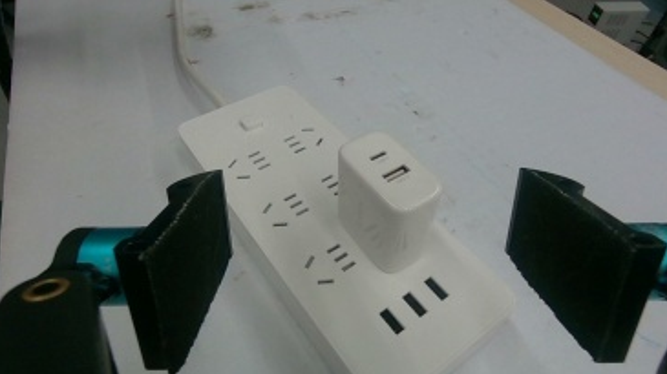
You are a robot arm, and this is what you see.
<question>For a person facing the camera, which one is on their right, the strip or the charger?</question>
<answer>the strip</answer>
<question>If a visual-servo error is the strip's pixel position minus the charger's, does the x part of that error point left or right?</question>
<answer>left</answer>
